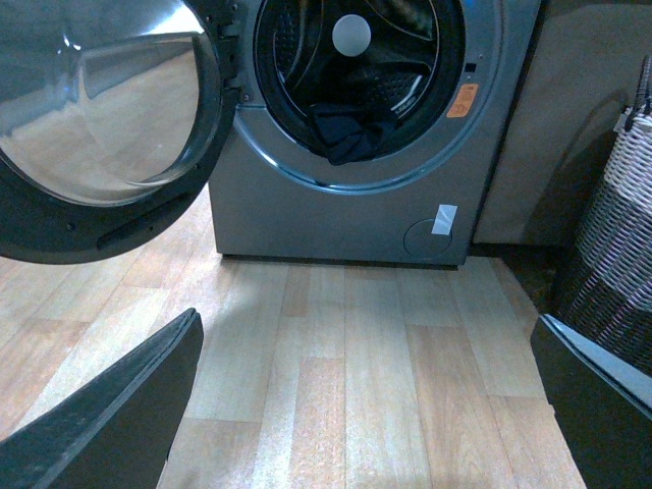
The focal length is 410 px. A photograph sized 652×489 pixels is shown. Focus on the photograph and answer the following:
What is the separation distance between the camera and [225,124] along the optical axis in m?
0.825

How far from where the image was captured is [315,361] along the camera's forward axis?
0.784m

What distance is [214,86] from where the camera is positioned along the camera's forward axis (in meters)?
0.762

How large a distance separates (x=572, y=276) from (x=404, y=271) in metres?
0.416

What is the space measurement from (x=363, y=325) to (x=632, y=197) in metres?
0.600

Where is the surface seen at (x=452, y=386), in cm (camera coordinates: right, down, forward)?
(23.6, 25.5, 75.4)

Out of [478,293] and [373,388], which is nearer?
[373,388]

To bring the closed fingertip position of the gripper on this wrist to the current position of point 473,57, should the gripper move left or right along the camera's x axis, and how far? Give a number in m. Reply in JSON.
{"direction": "right", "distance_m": 0.268}

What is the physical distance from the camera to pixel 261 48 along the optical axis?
2.538 ft

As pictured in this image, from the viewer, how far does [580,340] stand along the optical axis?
0.087 meters

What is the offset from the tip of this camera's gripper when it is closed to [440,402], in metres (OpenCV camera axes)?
(0.194, 0.255, 0.621)

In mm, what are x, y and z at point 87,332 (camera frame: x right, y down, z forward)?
(-479, 166, 807)

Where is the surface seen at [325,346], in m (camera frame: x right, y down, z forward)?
(-0.001, 0.194, 0.813)

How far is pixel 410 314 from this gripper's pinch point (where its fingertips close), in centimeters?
82.7

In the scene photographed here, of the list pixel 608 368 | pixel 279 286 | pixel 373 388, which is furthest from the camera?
pixel 279 286

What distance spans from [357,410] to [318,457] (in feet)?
0.363

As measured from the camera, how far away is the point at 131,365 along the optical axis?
7.8 cm

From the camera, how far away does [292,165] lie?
2.994ft

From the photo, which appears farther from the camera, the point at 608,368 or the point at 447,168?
the point at 447,168

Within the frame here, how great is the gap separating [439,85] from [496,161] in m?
0.237

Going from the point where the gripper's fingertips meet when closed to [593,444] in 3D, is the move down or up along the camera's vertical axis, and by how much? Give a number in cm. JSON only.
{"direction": "down", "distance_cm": 2.1}

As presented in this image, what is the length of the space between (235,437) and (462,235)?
69.4cm

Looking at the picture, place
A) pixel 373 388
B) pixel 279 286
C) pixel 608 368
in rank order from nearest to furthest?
pixel 608 368 → pixel 373 388 → pixel 279 286

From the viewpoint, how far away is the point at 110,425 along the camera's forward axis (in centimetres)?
6.6

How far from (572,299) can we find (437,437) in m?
0.582

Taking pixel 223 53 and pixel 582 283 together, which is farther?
pixel 582 283

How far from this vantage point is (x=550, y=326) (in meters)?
0.094
